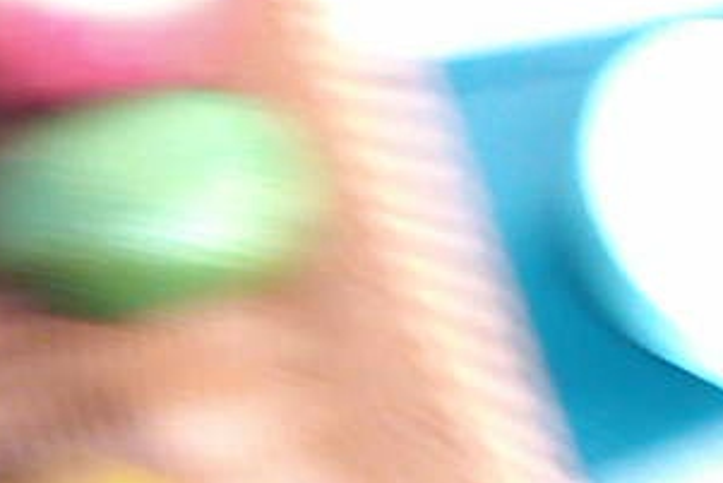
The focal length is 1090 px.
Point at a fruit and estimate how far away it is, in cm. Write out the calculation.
Location: (123, 207)
Edges: (114, 99), (164, 304)
Size in pixels = sqrt((164 - 114)**2 + (304 - 99)**2) = 211 px
True size ~ 5.3 cm
Distance from the camera = focal length * true size / size in pixels = 1090 * 5.3 / 211 = 27.4 cm
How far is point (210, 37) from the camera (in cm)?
30.2
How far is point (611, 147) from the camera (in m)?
0.35
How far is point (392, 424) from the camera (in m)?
0.28
